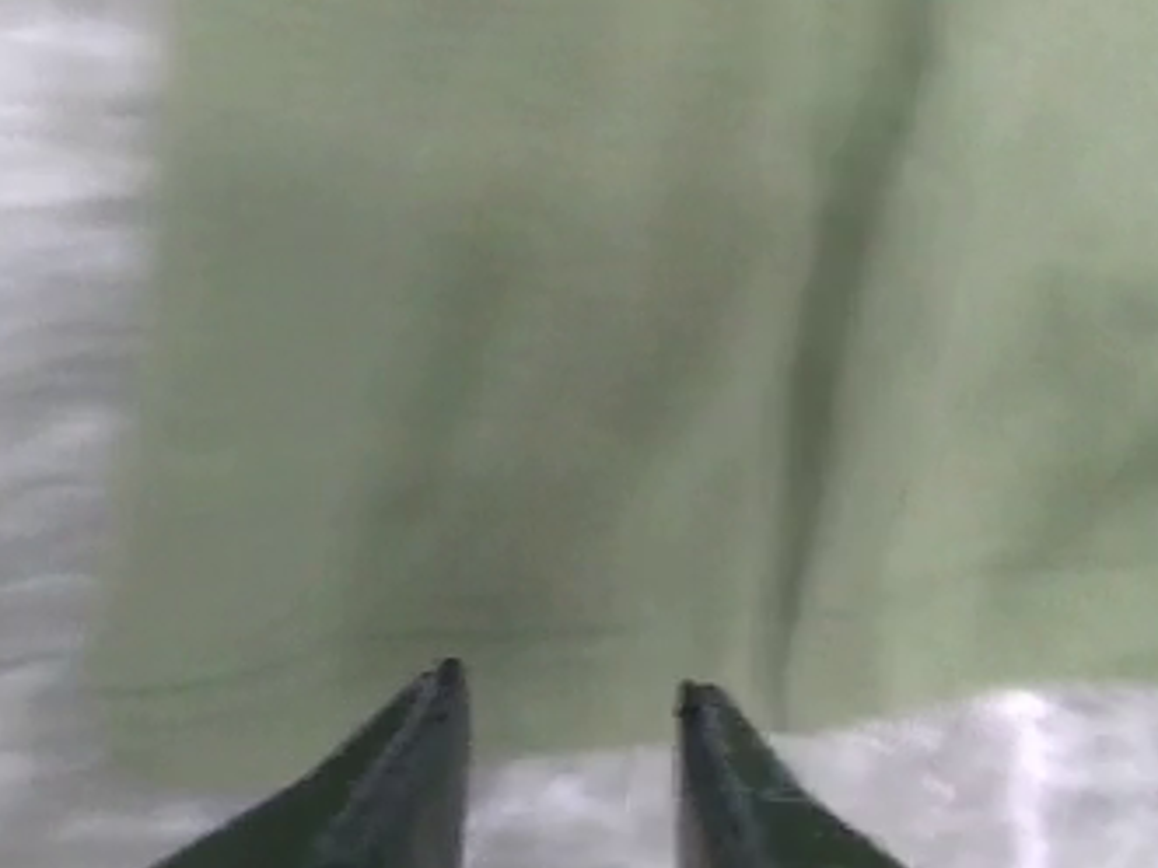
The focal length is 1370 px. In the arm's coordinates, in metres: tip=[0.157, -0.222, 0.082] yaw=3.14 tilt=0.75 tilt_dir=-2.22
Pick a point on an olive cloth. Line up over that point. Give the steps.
Olive cloth: at (788, 194)
Where the gripper would land: (359, 536)
Offset right in the image ≈ 0.074 m
Offset up in the image ≈ 0.050 m
Image right, in the arm's axes = (cos(yaw), sin(yaw)) = (cos(3.14), sin(3.14)) = (-1.000, 0.002)
Image up, in the arm's axes = (-sin(yaw), cos(yaw)) = (-0.002, -1.000)
Move = offset right * image right + offset up * image up = 0.074 * (-1.000, 0.002) + 0.050 * (-0.002, -1.000) = (-0.074, -0.050) m
Goal = tip + move = (0.157, -0.222) + (-0.074, -0.050) = (0.083, -0.272) m
Distance to move = sqrt((-0.074)^2 + (-0.050)^2) = 0.089 m
Already lined up (within 0.02 m)? 0.089 >= 0.02, so no
